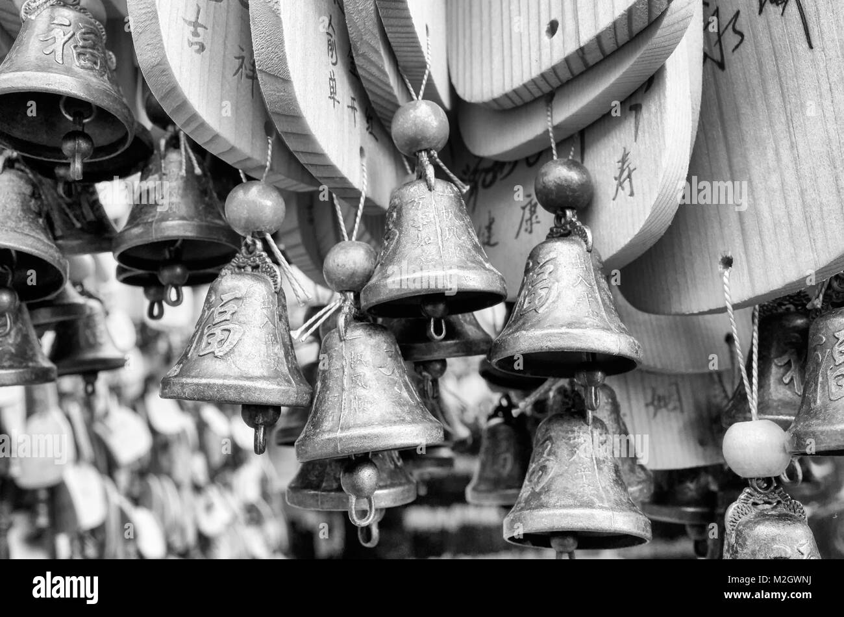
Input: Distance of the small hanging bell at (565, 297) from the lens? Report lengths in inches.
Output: 13.5 in.
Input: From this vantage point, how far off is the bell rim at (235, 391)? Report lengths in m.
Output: 0.329 m.
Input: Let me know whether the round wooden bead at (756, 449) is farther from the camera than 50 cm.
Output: No.
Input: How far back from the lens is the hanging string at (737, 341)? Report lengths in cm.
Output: 36.2 cm.
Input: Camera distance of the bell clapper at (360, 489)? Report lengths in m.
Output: 0.335 m.
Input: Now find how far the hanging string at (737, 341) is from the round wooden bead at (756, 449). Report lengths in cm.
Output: 3.1 cm.
